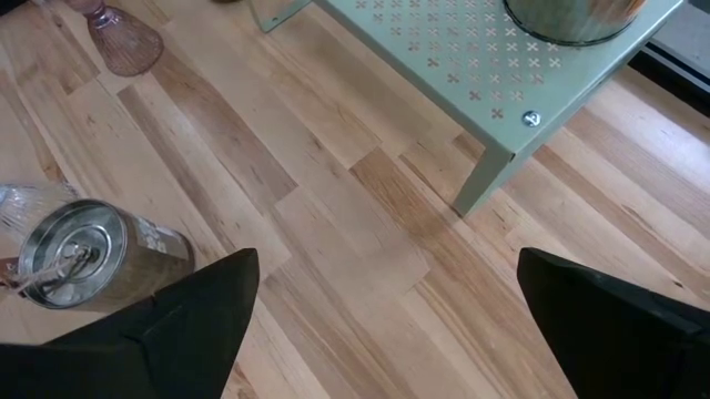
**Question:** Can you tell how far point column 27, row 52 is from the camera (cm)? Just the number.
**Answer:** 43.6

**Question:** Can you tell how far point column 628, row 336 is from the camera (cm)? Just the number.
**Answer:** 6.9

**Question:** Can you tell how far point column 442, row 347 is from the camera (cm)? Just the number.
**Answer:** 28.3

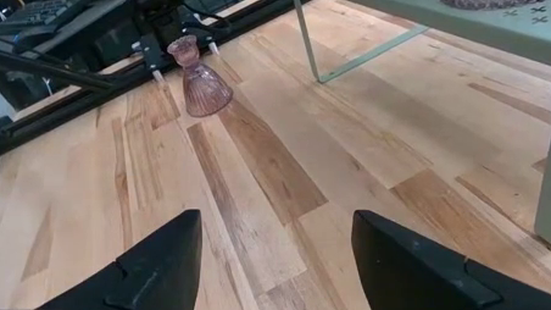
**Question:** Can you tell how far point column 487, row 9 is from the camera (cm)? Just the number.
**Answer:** 21.7

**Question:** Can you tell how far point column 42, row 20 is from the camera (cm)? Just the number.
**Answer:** 91.6

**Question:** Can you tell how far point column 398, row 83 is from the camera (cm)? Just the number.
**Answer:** 43.6

